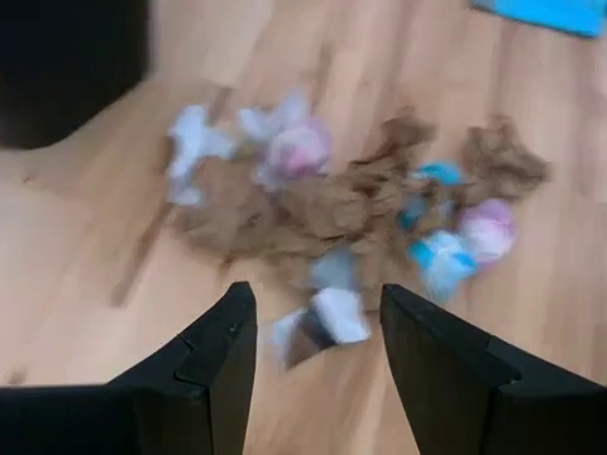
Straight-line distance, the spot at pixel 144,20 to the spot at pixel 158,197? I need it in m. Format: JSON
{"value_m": 0.125}
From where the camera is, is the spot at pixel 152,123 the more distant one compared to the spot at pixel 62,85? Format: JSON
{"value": true}
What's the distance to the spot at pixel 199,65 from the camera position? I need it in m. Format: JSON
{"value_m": 0.347}
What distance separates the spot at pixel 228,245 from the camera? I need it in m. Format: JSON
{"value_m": 0.279}
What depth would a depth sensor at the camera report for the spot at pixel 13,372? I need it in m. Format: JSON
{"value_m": 0.234}
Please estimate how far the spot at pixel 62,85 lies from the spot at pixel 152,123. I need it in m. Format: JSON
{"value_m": 0.070}
